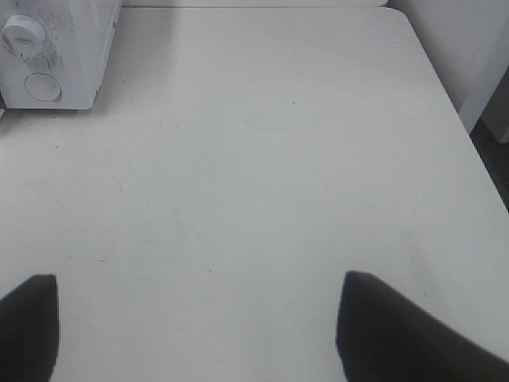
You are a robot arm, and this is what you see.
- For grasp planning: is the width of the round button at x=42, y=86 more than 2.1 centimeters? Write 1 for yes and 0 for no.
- 1
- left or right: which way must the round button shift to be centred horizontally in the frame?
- Right
